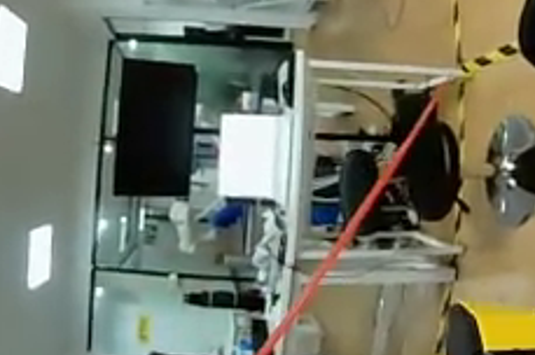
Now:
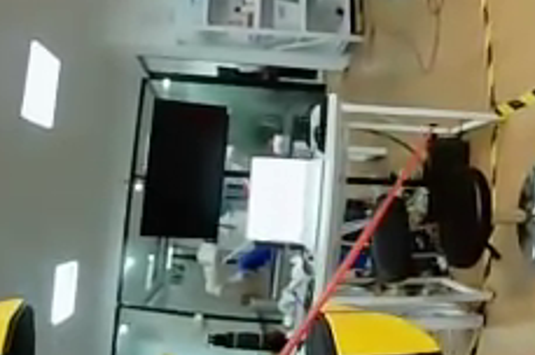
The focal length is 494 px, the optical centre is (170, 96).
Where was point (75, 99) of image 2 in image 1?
[43, 62]
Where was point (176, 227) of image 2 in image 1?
[147, 187]
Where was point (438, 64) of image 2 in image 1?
[404, 21]
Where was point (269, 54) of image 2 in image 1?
[236, 13]
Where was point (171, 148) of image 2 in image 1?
[140, 108]
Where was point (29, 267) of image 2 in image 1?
[2, 234]
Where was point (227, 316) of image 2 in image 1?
[202, 275]
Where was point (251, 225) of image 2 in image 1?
[222, 182]
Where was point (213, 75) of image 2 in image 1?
[180, 35]
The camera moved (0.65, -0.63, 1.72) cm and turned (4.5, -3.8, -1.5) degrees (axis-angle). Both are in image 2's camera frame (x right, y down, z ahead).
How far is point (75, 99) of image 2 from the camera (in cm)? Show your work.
Same point in image 1: (43, 62)
Lens distortion: small
Without the rotation = (43, 62) rotated by (-4.5, 3.8, 1.5) degrees = (78, 98)
Parallax in x = 78 − 75 = 3 px, too small to triangulate
Depth ≈ 448.2 cm
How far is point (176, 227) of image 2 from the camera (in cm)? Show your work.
Same point in image 1: (147, 187)
Lens distortion: small
Without the rotation = (147, 187) rotated by (-4.5, 3.8, 1.5) degrees = (177, 227)
Parallax in x = 177 − 176 = 1 px, too small to triangulate
Depth ≈ 211.6 cm
